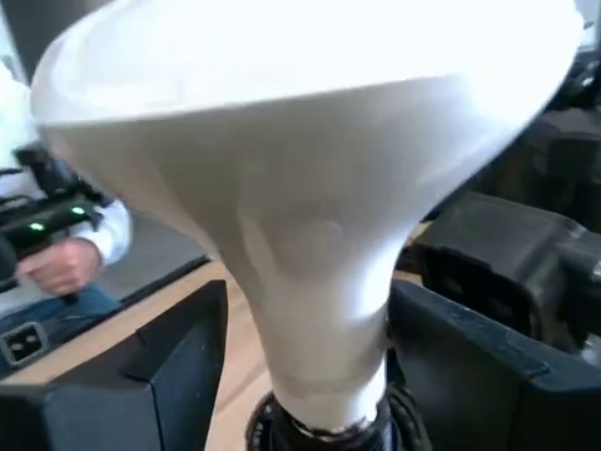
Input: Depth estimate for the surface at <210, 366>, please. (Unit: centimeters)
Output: Approx. 8.6cm.
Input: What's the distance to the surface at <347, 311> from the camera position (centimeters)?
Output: Approx. 9.2cm.
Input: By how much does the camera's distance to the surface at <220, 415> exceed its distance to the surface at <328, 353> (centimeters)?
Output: Approx. 29.5cm.
